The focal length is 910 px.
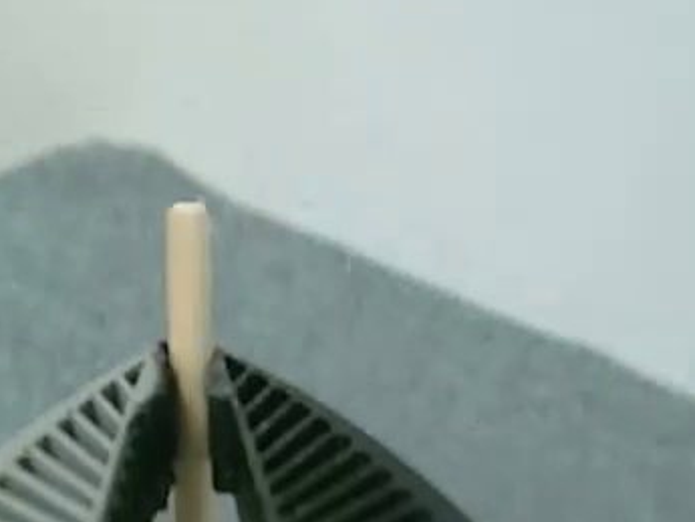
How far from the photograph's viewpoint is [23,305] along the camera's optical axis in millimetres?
478

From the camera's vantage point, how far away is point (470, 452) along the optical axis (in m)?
0.471

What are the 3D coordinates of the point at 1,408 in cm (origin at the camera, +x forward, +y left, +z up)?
(41.8, 16.0, -6.8)

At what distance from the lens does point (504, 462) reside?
47.1cm

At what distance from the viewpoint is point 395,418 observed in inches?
18.79

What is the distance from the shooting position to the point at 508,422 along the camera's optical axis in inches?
19.47

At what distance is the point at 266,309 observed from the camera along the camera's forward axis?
52.3 cm

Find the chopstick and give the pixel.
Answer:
[186,271]

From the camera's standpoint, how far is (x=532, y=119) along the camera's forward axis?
0.524m

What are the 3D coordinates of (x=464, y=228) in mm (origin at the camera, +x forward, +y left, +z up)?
(570, -71, 20)

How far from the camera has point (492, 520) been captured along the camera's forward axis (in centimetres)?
43.7
